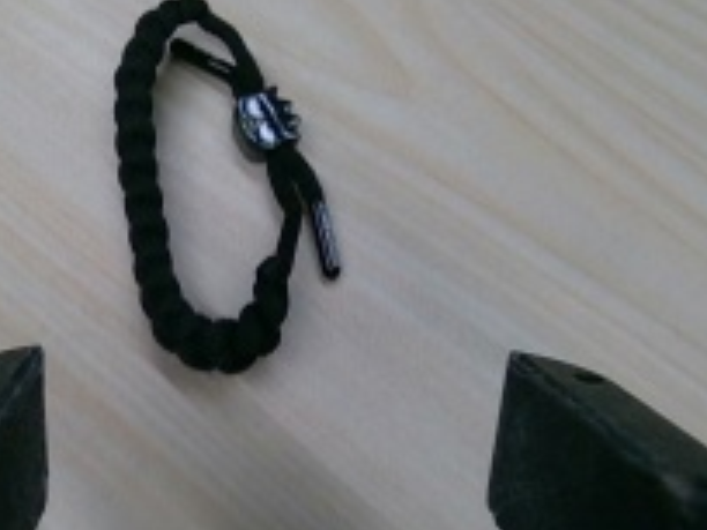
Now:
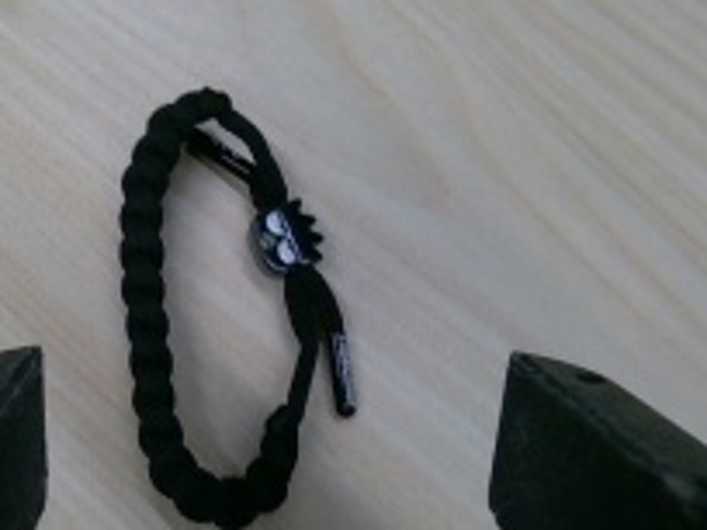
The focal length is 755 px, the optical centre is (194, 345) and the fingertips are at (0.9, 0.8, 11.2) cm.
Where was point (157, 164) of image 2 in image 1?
[145, 56]
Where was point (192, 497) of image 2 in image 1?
[192, 339]
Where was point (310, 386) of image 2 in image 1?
[296, 247]
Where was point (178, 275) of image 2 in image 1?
[170, 164]
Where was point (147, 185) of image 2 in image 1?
[136, 77]
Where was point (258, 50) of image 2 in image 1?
out of view
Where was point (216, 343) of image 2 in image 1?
[208, 220]
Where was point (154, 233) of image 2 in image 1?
[145, 118]
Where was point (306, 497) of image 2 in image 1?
[301, 359]
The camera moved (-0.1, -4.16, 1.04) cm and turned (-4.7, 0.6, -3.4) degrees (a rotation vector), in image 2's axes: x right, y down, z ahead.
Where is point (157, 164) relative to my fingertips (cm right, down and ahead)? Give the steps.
Match in image 1: (145, 56)
Lens distortion: small
Corrected for the turn = (145, 56) rotated by (4.7, -0.6, 3.4) degrees = (155, -20)
Parallax in y = -20 - 164 = -184 px
Pixels from centre = -20 - 345 = -365 px
Depth = (focal length · move down - pixels from centre · move ahead) / parallax = (755 · (-4.16) - (-365) · 1.04) / (-184) = (-3140.8 - (-379.6)) / (-184) = -2761.2 / (-184) = 15.0 cm
Right of the camera = (x - centre x) · depth / focal length = (157 - 194) · 15.0 / 755 = -0.7 cm
Down from the camera = (y - centre y) · depth / focal length = (164 - 345) · 15.0 / 755 = -3.6 cm
Offset = (right, down, depth) - fingertips = (-0.7, -3.6, 15.0) - (0.9, 0.8, 11.2) = (-1.6, -4.4, 3.8) cm
If I closed now, would that point be between the fingertips? no
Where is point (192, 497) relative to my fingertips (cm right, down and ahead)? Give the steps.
Match in image 1: (192, 339)
Lens distortion: small
Corrected for the turn = (192, 339) rotated by (4.7, -0.6, 3.4) degrees = (186, 277)
Parallax in y = 277 - 497 = -220 px
Pixels from centre = 277 - 345 = -68 px
Depth = (focal length · move down - pixels from centre · move ahead) / parallax = (755 · (-4.16) - (-68) · 1.04) / (-220) = (-3140.8 - (-70.72)) / (-220) = -3070.08 / (-220) = 14.0 cm
Right of the camera = (x - centre x) · depth / focal length = (192 - 194) · 14.0 / 755 = 0.0 cm
Down from the camera = (y - centre y) · depth / focal length = (497 - 345) · 14.0 / 755 = 2.8 cm
Offset = (right, down, depth) - fingertips = (0.0, 2.8, 14.0) - (0.9, 0.8, 11.2) = (-0.9, 2.0, 2.8) cm
If I closed now, would that point be between the fingertips? no
